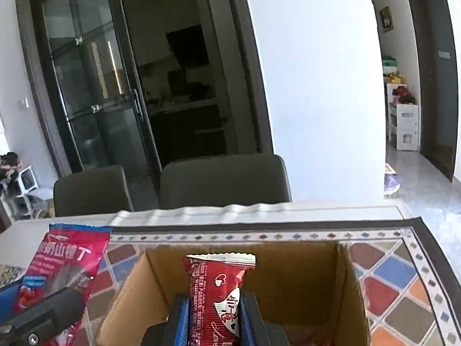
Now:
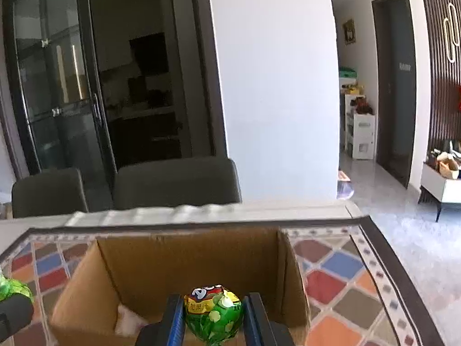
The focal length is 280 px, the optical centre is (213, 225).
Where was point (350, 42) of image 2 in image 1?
[388, 30]
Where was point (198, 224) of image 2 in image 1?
[248, 224]
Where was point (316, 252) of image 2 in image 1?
[369, 257]
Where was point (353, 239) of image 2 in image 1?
[405, 243]
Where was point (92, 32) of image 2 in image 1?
[127, 28]
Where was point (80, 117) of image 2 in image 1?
[120, 112]
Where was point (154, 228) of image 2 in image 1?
[203, 228]
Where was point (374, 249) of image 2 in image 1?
[426, 254]
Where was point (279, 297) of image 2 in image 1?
[334, 310]
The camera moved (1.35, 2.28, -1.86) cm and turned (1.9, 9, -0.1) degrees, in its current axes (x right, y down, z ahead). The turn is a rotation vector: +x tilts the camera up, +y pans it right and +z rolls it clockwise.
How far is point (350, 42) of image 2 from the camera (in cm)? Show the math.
Match in image 1: (388, 30)
Lens distortion: too large to triangulate
Estimated depth: about 307.3 cm
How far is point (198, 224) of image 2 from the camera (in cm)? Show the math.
Match in image 1: (248, 224)
Lens distortion: small
Corrected for the turn = (248, 224) rotated by (-1.9, -9, 0.1) degrees = (204, 233)
Disparity in y = 233 - 224 = 9 px, too small to triangulate
Estimated depth: about 66.2 cm
